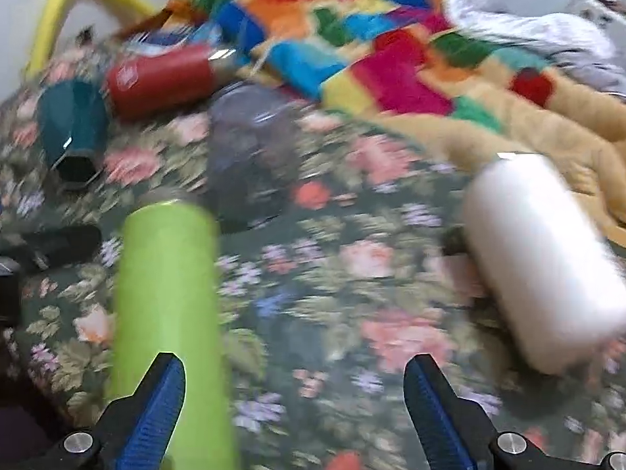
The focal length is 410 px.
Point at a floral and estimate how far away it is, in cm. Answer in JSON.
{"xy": [366, 257], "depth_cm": 28.6}
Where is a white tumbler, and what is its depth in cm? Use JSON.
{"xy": [559, 287], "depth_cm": 19.3}
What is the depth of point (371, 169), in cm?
33.6
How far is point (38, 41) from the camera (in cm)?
97.6
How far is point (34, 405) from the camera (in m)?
0.317
